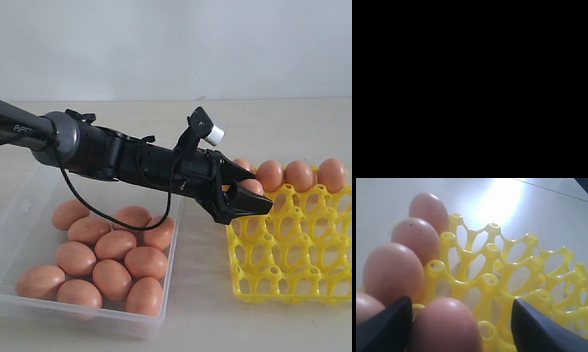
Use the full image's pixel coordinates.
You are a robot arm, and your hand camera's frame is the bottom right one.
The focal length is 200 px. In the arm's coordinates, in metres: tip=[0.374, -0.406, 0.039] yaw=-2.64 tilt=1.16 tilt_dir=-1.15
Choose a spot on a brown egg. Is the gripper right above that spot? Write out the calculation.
Brown egg: pixel (444, 336)
Spot straight below the gripper: (468, 319)
Offset right in the image ≈ -0.015 m
Offset up in the image ≈ -0.019 m
Image right, in the arm's axes = (cos(yaw), sin(yaw)) = (cos(-2.64), sin(-2.64)) = (-0.877, -0.481)
Image up, in the arm's axes = (-sin(yaw), cos(yaw)) = (0.481, -0.877)
Move = offset right × image right + offset up × image up = -0.015 × (-0.877, -0.481) + (-0.019) × (0.481, -0.877) = (0.004, 0.024) m
New position = tip + move = (0.374, -0.406) + (0.004, 0.024) = (0.378, -0.382) m
Distance to move = √(0.004² + 0.024²) = 0.024 m
Lined up (within 0.02 m)? 0.024 ≥ 0.02, so no
